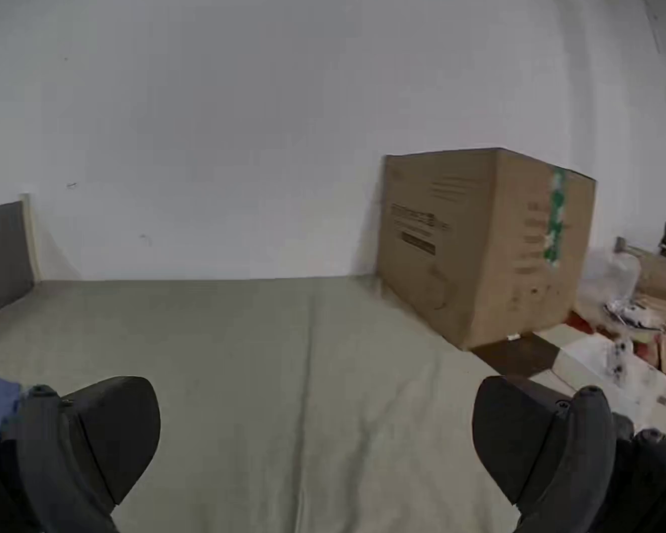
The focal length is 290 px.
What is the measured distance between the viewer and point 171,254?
0.96m

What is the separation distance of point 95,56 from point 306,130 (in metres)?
0.93

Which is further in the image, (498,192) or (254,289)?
(254,289)

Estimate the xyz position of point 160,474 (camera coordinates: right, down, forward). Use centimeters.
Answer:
(-23.1, 29.8, 28.1)

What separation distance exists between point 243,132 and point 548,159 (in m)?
1.68

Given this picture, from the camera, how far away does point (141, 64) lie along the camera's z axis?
0.70 meters

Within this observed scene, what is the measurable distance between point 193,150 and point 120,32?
620 mm

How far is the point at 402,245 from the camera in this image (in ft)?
3.20

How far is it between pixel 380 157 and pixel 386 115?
0.17 meters

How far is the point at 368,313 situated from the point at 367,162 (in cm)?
58.7

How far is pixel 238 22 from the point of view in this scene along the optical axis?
0.75 metres

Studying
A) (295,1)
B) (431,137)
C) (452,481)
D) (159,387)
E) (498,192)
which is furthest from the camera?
(431,137)

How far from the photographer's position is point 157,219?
91.1 centimetres

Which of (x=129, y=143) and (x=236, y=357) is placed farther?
(x=129, y=143)

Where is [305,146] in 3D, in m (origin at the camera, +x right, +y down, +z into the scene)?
(-0.099, -0.438, 0.978)

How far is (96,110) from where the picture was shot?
705 millimetres

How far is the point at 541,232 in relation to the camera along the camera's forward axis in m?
0.62

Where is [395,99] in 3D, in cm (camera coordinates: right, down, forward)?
(25.8, -66.2, 99.7)

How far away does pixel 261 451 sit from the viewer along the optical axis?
363mm

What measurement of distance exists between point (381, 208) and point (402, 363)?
2.274 ft

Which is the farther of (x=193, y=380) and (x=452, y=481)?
(x=193, y=380)

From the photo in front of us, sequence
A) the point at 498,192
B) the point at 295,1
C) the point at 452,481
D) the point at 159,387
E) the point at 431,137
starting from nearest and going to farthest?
the point at 452,481, the point at 159,387, the point at 498,192, the point at 295,1, the point at 431,137

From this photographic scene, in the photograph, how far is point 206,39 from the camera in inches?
29.27
